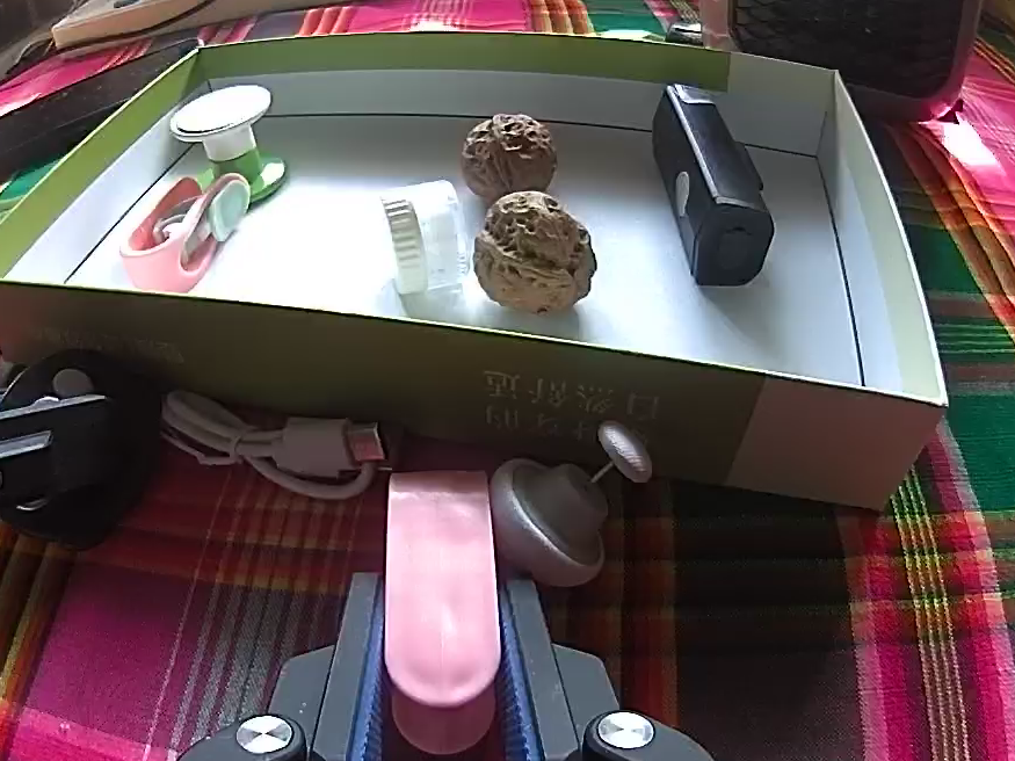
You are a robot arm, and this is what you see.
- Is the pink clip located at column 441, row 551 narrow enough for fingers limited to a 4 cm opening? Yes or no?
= yes
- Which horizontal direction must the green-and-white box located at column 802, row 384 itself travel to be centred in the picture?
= left
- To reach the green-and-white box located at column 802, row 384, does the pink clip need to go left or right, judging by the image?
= right
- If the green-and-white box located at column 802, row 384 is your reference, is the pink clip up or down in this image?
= down
